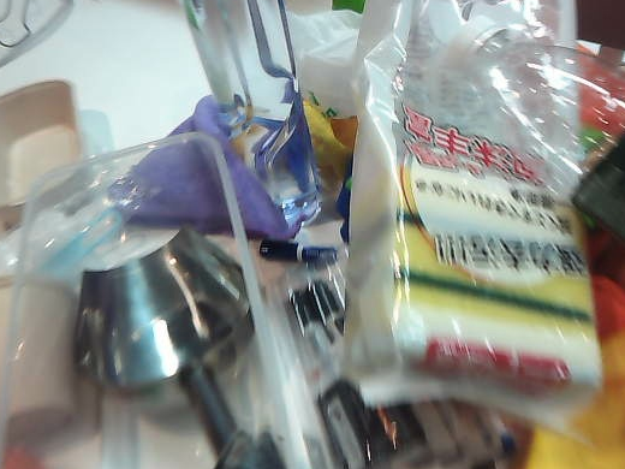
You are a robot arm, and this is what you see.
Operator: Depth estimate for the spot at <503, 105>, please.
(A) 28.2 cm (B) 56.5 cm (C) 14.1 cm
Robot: (A) 28.2 cm
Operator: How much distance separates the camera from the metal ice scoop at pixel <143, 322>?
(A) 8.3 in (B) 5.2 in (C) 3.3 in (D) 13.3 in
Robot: (D) 13.3 in
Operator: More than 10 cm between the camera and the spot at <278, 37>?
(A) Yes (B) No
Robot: (A) Yes
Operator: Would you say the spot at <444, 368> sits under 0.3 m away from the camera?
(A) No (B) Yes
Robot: (B) Yes
